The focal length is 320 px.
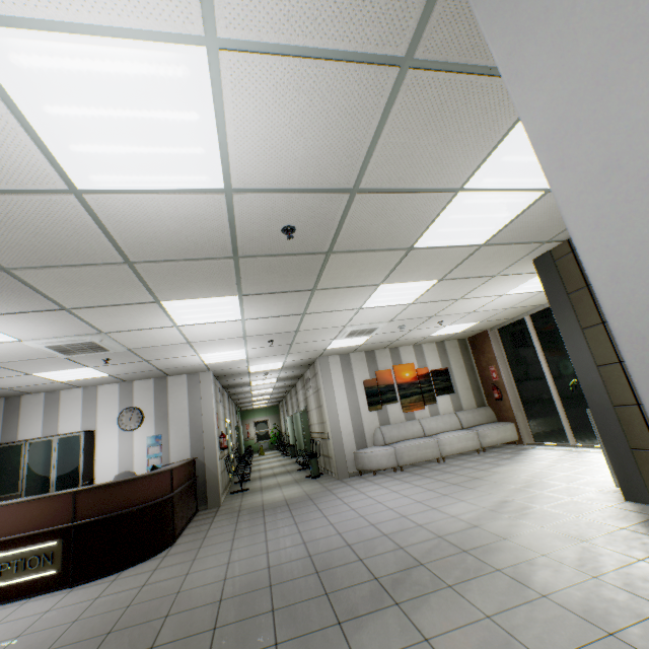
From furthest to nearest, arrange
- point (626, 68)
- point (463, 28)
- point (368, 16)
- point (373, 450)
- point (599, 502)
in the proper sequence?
point (373, 450) > point (599, 502) > point (463, 28) > point (368, 16) > point (626, 68)

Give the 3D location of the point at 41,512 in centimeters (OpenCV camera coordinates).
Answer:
(-389, 258, 446)

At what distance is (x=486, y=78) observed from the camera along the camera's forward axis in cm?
191

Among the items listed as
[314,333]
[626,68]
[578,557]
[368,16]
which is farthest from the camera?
[314,333]

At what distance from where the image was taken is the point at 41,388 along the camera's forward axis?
7395 millimetres

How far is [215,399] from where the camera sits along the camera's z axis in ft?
30.3

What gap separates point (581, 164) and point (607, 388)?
4.60 meters

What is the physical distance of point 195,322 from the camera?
500 centimetres

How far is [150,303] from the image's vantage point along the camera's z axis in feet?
13.4

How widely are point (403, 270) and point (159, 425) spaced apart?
713 cm

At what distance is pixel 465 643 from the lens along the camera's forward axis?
2133 mm

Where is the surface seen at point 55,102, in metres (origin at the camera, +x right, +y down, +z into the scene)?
(-1.36, -1.12, 1.64)

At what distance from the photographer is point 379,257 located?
3.91 m

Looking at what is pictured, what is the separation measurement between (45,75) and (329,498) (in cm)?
714

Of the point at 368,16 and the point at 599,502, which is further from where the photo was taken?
the point at 599,502

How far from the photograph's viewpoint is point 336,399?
9.16 metres

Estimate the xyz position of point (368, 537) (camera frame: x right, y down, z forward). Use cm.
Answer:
(57, 277, 421)

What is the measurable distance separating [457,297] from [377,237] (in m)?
3.26

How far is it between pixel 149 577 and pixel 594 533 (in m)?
5.19

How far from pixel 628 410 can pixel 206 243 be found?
5095mm

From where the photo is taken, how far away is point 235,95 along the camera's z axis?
176 centimetres

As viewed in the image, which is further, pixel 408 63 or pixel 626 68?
pixel 408 63

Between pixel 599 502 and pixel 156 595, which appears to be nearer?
pixel 156 595
